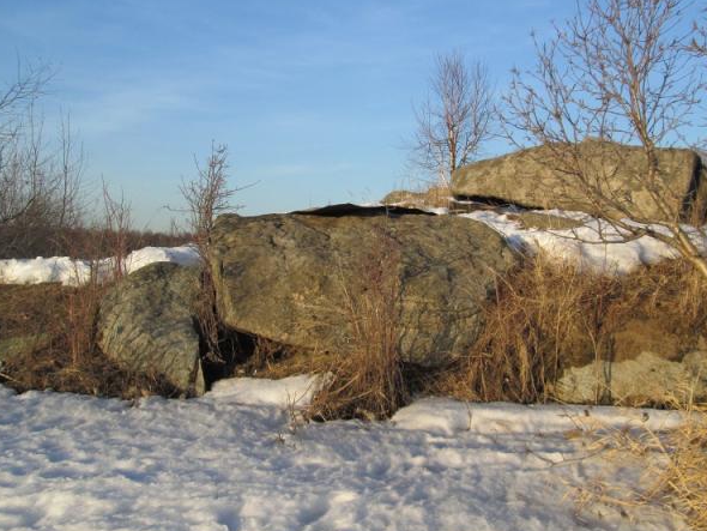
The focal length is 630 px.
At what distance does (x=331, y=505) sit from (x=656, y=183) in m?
3.64

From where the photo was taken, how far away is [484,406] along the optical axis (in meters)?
4.62

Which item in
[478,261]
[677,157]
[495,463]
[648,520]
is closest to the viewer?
[648,520]

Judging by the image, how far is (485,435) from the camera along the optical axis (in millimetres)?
4251

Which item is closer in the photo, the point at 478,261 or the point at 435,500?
the point at 435,500

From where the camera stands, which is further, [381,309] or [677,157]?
[677,157]

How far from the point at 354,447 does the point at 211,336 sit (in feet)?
6.25

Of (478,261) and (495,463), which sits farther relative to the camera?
(478,261)

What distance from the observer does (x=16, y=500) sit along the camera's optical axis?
135 inches

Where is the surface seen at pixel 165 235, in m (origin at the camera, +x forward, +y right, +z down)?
(17.66, -5.11, -0.84)

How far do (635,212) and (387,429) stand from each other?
298 cm

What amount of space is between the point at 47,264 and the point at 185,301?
2.19m

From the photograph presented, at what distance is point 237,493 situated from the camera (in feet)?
11.3

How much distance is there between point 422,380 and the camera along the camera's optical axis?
16.6 ft

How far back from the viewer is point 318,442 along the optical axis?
419 cm

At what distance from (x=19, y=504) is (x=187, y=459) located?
2.93 ft

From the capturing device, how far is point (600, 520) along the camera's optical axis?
310cm

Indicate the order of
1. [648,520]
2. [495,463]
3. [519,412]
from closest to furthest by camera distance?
1. [648,520]
2. [495,463]
3. [519,412]

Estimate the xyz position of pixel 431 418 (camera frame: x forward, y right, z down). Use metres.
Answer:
(4.48, 0.56, 1.07)

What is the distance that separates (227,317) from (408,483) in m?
2.32

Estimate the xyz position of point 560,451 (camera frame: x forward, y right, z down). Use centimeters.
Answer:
(390, 128, 114)

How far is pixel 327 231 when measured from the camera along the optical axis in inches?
226

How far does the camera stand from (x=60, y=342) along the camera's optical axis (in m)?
5.75
